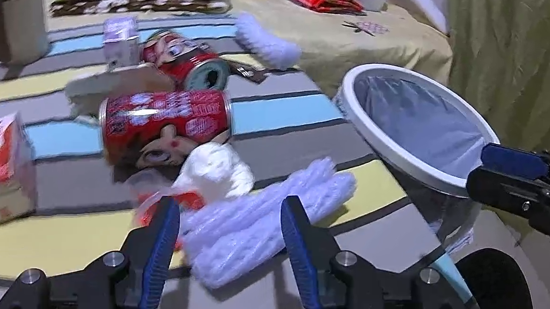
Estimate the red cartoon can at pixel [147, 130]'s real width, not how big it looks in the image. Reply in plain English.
Approximately 47 mm.
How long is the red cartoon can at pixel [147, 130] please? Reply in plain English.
About 83 mm.
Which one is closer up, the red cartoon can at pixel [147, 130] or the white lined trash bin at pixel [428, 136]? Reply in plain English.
The red cartoon can is closer to the camera.
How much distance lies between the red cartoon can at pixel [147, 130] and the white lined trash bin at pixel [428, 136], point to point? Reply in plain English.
Just about 413 mm.
